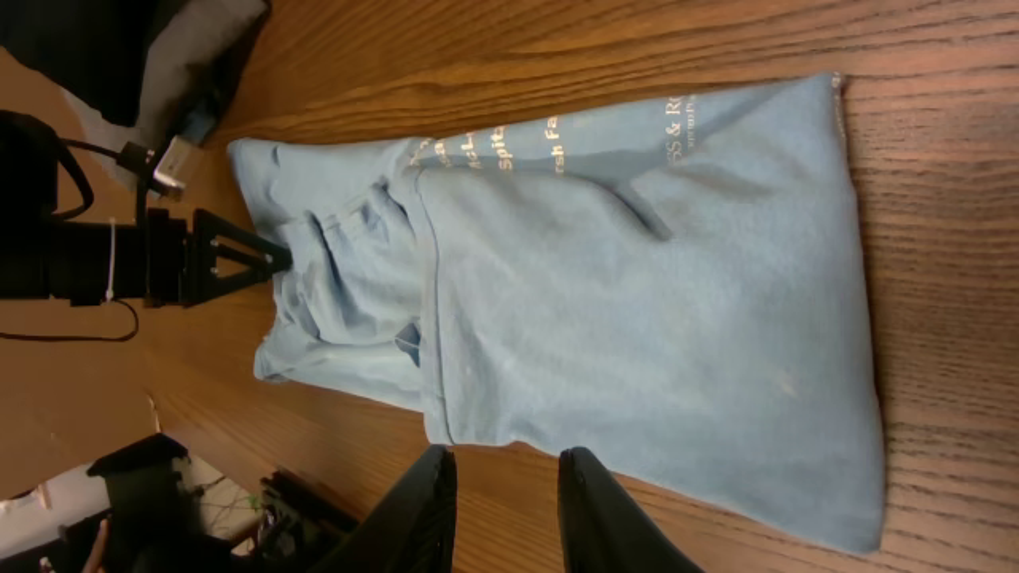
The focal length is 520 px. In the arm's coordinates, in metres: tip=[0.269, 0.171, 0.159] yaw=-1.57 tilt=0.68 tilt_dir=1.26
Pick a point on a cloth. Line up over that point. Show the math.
Cloth: at (607, 249)
Going straight down, the gripper lands at: (731, 302)
Offset right in the picture ≈ -0.058 m
Offset up in the picture ≈ 0.016 m
Picture right, in the arm's axes = (cos(yaw), sin(yaw)) = (cos(-1.57), sin(-1.57)) = (0.001, -1.000)
Picture up, in the arm's axes = (-sin(yaw), cos(yaw)) = (1.000, 0.001)
Move = offset right × picture right + offset up × picture up = -0.058 × (0.001, -1.000) + 0.016 × (1.000, 0.001) = (0.016, 0.058) m
New position = tip + move = (0.269, 0.171) + (0.016, 0.058) = (0.285, 0.229) m
Distance to move = √(0.016² + 0.058²) = 0.060 m
Already lined up (within 0.02 m)? 0.060 ≥ 0.02, so no
